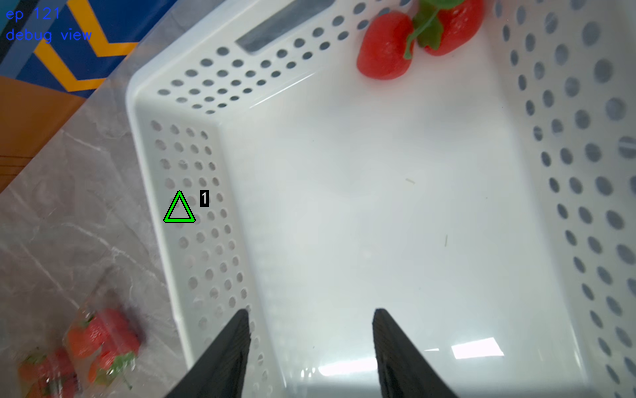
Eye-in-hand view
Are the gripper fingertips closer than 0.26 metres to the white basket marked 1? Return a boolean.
True
